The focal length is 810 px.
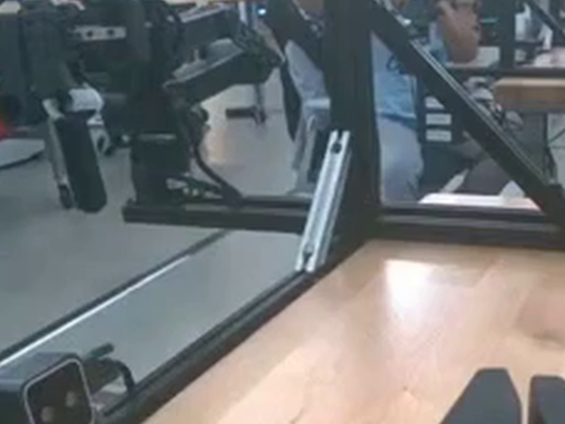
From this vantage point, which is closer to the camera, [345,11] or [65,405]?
[65,405]

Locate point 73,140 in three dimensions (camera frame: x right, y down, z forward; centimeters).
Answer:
(-18.6, -6.3, 81.3)

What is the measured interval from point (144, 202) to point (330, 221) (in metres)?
0.26

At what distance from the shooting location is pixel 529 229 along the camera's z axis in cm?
74.4

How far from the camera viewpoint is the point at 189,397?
52.4 centimetres

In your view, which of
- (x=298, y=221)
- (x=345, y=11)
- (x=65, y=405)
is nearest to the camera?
(x=65, y=405)

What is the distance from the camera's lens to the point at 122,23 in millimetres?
787

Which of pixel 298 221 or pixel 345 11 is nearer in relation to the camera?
pixel 345 11

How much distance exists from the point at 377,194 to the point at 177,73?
246mm

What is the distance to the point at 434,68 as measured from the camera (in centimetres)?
75.1

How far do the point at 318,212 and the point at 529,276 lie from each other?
20.8 centimetres

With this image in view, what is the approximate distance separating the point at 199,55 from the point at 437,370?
1.742 feet

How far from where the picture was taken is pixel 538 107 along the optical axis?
6.374 ft

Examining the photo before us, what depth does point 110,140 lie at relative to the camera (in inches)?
37.66

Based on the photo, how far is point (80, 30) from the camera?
77.9 centimetres

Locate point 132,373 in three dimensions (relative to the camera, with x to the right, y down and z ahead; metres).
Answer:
(-0.094, 0.105, 0.545)

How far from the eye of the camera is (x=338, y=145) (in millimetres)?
801

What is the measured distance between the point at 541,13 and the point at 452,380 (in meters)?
1.85

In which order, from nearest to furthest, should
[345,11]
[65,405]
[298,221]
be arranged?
[65,405]
[345,11]
[298,221]

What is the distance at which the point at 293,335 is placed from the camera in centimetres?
60.5

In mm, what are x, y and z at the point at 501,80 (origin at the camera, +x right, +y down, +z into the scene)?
(548, -331, 1992)

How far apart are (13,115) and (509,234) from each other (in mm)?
453
